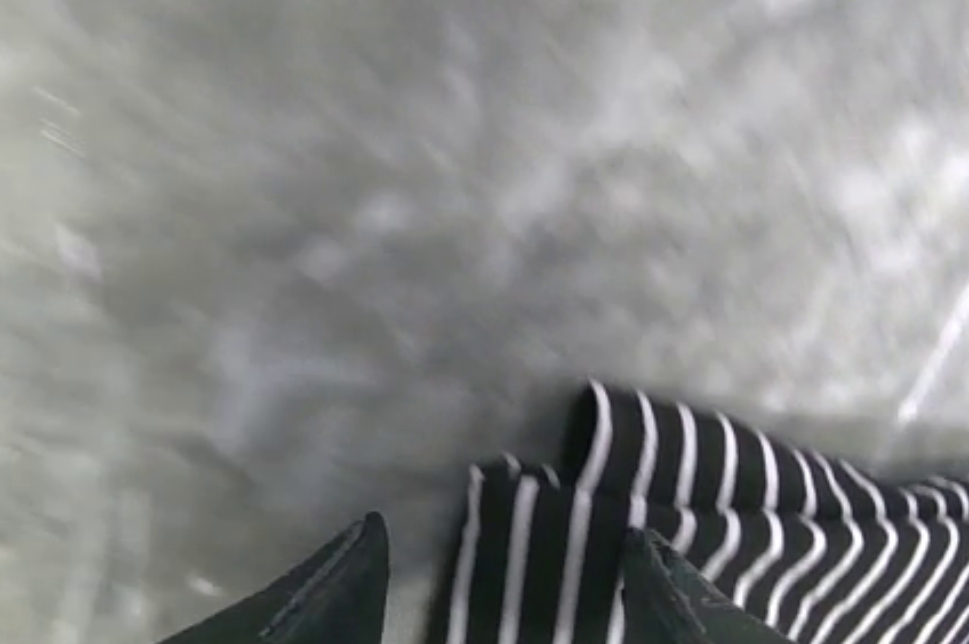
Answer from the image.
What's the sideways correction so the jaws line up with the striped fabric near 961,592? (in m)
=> 0.115 m to the right
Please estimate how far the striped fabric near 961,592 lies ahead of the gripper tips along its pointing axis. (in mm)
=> Roughly 36 mm
